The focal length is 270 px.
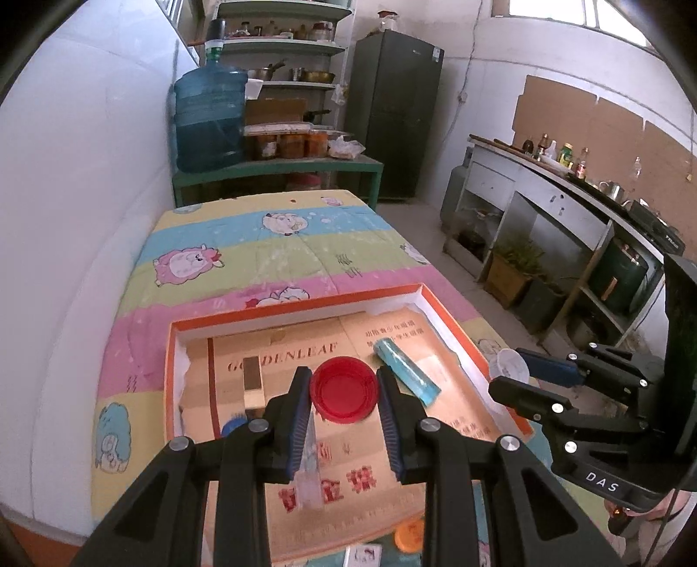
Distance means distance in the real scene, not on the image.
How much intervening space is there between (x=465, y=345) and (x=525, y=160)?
3.687 feet

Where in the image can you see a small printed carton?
(364, 556)

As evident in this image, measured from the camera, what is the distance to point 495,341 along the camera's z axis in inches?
12.39

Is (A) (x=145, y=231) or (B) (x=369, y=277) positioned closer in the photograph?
(B) (x=369, y=277)

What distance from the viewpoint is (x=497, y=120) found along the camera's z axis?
1.354m

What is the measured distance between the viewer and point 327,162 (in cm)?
89.6

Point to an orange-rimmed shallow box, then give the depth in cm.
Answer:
(301, 308), 28.5 cm

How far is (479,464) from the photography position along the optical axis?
6.3 cm

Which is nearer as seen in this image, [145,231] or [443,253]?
[145,231]

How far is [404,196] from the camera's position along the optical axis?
222.2 centimetres

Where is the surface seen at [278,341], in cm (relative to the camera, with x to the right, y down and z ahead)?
(-7.0, 3.8, 27.3)

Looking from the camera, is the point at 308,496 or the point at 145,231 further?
the point at 145,231

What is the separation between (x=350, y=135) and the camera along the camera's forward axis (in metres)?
1.047

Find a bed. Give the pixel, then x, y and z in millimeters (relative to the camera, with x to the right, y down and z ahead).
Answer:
(279,244), at (-108, -99, 424)

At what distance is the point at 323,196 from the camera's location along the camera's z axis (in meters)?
0.625

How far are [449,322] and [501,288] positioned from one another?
116.5 centimetres

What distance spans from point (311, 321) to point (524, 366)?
22.1cm

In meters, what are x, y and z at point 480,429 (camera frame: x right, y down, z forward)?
(0.133, 0.122, 0.219)

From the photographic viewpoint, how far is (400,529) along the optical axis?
14.2 cm

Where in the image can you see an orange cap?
[410,534]

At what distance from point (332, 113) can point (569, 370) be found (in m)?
2.160
